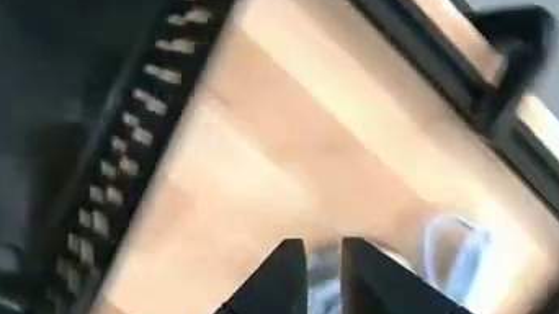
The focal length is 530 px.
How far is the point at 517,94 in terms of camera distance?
0.309m

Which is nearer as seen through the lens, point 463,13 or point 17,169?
point 17,169

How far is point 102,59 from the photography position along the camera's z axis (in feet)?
0.919

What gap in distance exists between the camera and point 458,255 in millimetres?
331

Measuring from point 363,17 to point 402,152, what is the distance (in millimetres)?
84

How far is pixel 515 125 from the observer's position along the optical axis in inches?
12.60

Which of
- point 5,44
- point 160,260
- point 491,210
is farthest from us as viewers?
point 491,210

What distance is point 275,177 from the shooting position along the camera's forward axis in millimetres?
311

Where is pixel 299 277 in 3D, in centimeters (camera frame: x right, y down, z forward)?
(0.3, 1.9, 8.6)

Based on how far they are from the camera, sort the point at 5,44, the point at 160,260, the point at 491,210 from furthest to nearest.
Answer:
the point at 491,210
the point at 160,260
the point at 5,44

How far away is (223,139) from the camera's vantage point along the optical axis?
0.302 m

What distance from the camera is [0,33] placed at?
269 millimetres

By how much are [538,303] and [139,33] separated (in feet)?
1.026

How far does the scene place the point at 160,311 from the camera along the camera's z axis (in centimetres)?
30.6

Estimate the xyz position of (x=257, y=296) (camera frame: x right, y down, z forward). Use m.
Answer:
(-0.003, 0.021, 0.078)

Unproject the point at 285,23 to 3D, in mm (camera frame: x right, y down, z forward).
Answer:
(3, -74, 301)

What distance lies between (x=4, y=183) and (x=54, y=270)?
52 mm

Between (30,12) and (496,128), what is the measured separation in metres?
0.264

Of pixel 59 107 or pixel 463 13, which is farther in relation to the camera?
pixel 463 13

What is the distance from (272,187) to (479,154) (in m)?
0.136

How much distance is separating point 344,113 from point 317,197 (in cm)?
5.2

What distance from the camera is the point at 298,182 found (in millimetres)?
315

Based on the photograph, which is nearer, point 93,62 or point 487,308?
point 93,62
